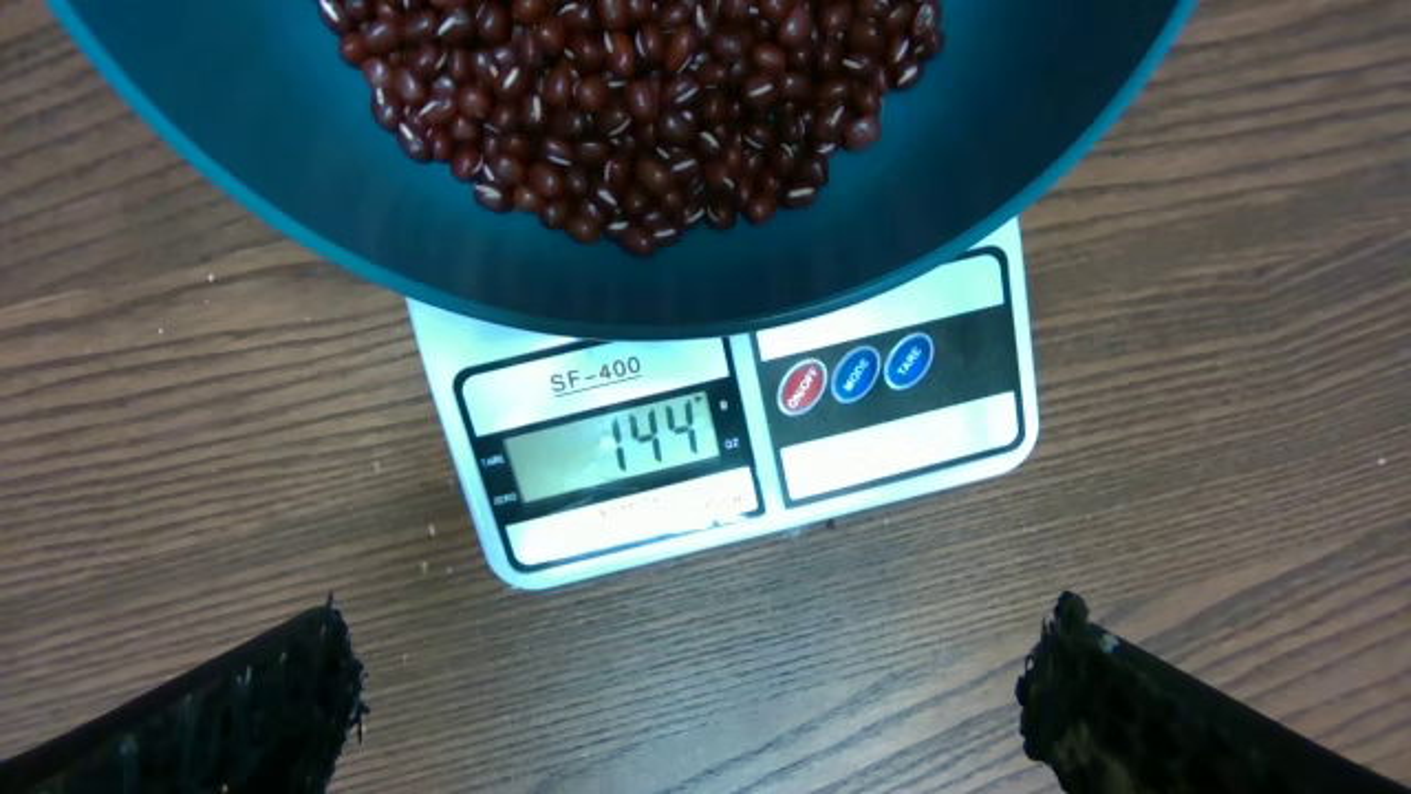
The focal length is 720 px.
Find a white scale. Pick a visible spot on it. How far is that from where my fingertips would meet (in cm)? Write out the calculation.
Where the fingertips would meet: pixel (702, 652), depth ≈ 9.5 cm
White scale: pixel (649, 451), depth ≈ 18.4 cm
Forward = object depth − fingertip depth = 18.4 − 9.5 = 8.9 cm
Right of the fingertips ≈ -1.4 cm
Down from the fingertips ≈ -2.0 cm
Straight-line distance = √(forward² + right² + down²) = √(8.9² + (-1.4)² + (-2.0)²) = 9.2 cm
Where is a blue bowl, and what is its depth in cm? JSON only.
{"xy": [228, 67], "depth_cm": 10.9}
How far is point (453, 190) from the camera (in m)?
0.141
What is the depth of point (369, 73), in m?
0.139
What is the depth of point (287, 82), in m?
0.122
